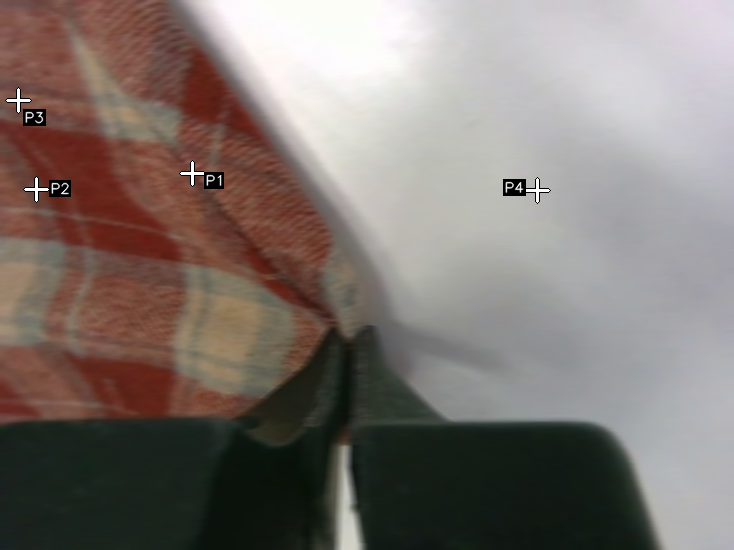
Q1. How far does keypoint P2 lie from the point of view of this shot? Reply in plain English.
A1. Close to 15.2 cm.

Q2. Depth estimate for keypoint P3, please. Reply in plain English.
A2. Estimated at 14.1 cm.

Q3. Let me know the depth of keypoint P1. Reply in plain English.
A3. 14.0 cm, roughly.

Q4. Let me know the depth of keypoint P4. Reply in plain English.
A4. It's roughly 12.9 cm from the lens.

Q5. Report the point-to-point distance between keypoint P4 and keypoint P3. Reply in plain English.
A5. ~16.2 cm

